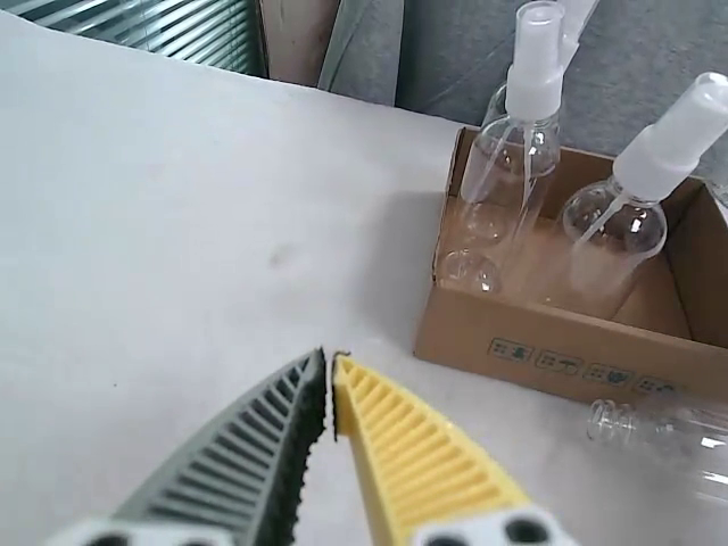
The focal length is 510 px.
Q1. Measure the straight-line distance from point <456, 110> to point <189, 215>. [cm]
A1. Around 27.6 centimeters.

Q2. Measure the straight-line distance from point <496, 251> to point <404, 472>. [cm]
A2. Around 20.2 centimeters.

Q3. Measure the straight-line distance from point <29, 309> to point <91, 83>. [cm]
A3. Around 24.7 centimeters.

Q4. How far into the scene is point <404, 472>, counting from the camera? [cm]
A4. About 9.4 centimeters from the camera.

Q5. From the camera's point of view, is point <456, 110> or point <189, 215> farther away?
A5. Point <456, 110>, I'd say.

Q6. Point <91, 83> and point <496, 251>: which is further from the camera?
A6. Point <91, 83>.

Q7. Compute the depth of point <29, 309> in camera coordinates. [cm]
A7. Its depth is about 24.4 centimeters.

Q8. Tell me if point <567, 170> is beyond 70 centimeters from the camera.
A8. no

